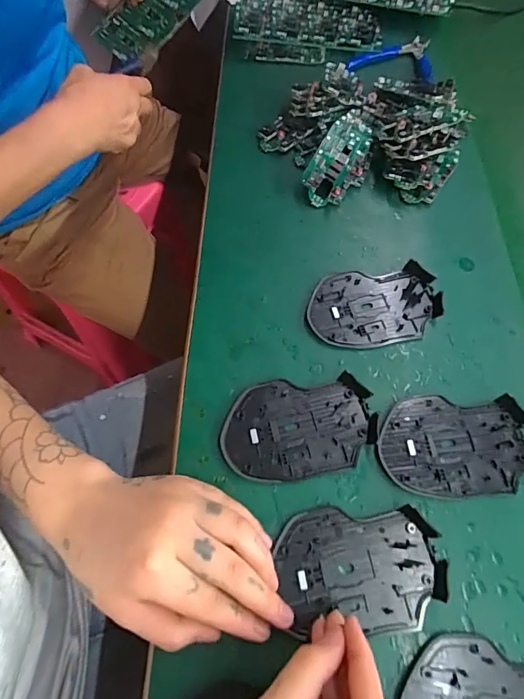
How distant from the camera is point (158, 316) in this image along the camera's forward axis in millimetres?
864

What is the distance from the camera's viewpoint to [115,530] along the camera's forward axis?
0.267 metres

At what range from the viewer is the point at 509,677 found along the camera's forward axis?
277 mm

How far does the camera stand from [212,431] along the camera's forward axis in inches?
12.94

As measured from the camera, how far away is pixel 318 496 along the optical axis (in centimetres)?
31.3

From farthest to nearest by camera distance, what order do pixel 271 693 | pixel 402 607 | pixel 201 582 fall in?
pixel 402 607 > pixel 201 582 > pixel 271 693

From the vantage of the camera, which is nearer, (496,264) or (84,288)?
(496,264)

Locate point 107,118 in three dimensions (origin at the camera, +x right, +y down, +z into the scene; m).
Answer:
(-0.165, -0.248, 0.422)

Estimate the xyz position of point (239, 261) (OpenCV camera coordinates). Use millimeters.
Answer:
(-22, -87, 395)

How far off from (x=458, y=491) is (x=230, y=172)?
0.381m

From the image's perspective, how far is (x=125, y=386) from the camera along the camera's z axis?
490 millimetres

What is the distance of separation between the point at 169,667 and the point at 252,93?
0.546m

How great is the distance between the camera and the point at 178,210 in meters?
0.994

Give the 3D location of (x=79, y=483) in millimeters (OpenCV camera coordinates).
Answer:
(-124, 89, 299)

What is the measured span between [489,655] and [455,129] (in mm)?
456

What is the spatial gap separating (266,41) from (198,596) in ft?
1.925

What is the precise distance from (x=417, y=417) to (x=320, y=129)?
316 mm

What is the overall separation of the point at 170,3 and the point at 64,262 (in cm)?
37.8

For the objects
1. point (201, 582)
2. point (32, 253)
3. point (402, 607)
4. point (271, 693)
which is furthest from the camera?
point (32, 253)

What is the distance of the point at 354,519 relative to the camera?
0.307 m

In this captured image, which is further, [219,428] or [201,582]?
[219,428]

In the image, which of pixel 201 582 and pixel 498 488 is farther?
pixel 498 488

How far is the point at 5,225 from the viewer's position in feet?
1.910
